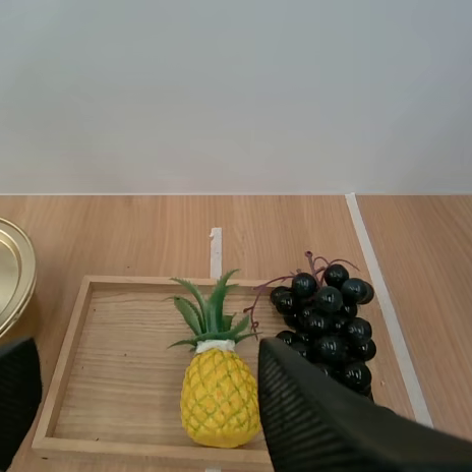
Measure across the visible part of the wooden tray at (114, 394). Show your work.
Actual span ≈ 15.8 cm
Edges: (151, 462), (163, 278)
Span in the image = √((163 - 151)² + (462 - 278)²) = 184 px
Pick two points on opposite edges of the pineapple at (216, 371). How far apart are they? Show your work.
Actual span ≈ 10.6 cm
Edges: (208, 299), (226, 447)
Span in the image = √((226 - 208)² + (447 - 299)²) = 149 px
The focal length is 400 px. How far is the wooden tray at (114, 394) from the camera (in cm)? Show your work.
Depth = focal length × actual span / span in the image = 400 × 15.8 / 184 = 34.3 cm
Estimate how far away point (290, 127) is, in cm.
42.1
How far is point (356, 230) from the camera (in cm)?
44.6
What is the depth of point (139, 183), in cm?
49.0
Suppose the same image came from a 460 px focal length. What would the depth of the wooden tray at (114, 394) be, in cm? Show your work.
Depth = focal length × actual span / span in the image = 460 × 15.8 / 184 = 39.5 cm
